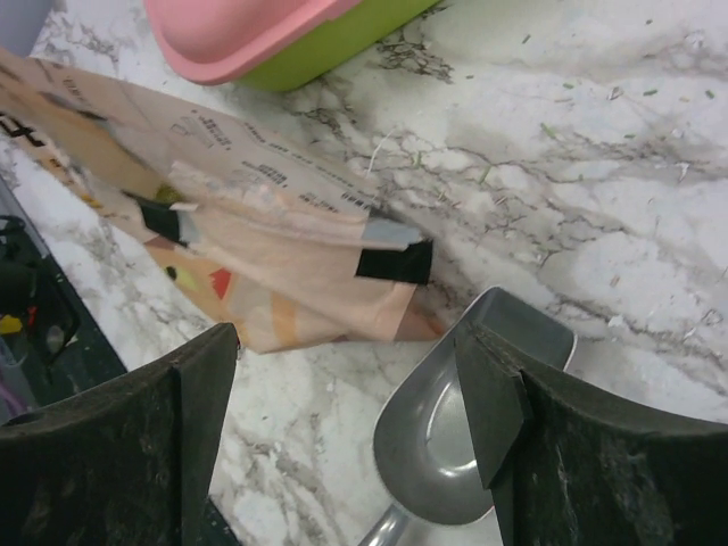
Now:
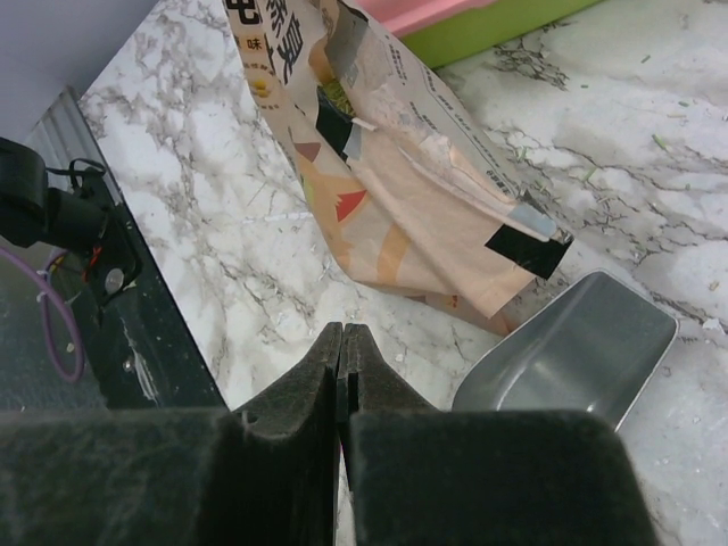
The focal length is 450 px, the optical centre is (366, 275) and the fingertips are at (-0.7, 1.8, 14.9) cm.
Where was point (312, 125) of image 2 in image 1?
[142, 226]
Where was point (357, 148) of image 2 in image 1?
[194, 231]
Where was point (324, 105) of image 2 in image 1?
[140, 204]
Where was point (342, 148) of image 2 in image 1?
[179, 237]
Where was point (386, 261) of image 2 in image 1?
[281, 323]
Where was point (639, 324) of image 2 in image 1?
[541, 337]
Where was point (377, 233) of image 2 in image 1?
[261, 299]
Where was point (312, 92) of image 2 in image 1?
[119, 198]
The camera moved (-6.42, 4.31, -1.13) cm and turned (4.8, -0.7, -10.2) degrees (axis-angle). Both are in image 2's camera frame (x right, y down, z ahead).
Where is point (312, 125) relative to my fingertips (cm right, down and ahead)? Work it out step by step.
Match in image 1: (142, 226)
Lens distortion: small
Without the rotation = (142, 226) rotated by (-4.8, 0.7, 10.2) degrees = (159, 226)
Disparity in x = 159 - 312 = -153 px
Pixels from centre = 159 - 366 = -207 px
Depth = (focal length × move right - pixels from centre × move ahead) / disparity = (450 × (-6.42) - (-207) × (-1.13)) / (-153) = (-2889 - 233.91) / (-153) = -3122.91 / (-153) = 20.4 cm
Right of the camera = (x - centre x) × depth / focal length = (312 - 366) × 20.4 / 450 = -2.4 cm
Down from the camera = (y - centre y) × depth / focal length = (125 - 275) × 20.4 / 450 = -6.8 cm
Offset = (right, down, depth) - fingertips = (-2.4, -6.8, 20.4) - (-0.7, 1.8, 14.9) = (-1.7, -8.6, 5.5) cm
Would the fingertips close on that exact spot? no
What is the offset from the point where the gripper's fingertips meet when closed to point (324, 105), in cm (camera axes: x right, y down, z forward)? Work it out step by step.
Match in image 1: (140, 204)
Lens distortion: small
Without the rotation = (140, 204) rotated by (-4.8, 0.7, 10.2) degrees = (162, 205)
Disparity in x = 162 - 324 = -162 px
Pixels from centre = 162 - 366 = -204 px
Depth = (focal length × move right - pixels from centre × move ahead) / disparity = (450 × (-6.42) - (-204) × (-1.13)) / (-162) = (-2889 - 230.52) / (-162) = -3119.52 / (-162) = 19.3 cm
Right of the camera = (x - centre x) × depth / focal length = (324 - 366) × 19.3 / 450 = -1.8 cm
Down from the camera = (y - centre y) × depth / focal length = (105 - 275) × 19.3 / 450 = -7.3 cm
Offset = (right, down, depth) - fingertips = (-1.8, -7.3, 19.3) - (-0.7, 1.8, 14.9) = (-1.1, -9.1, 4.4) cm
Would the fingertips close on that exact spot? no
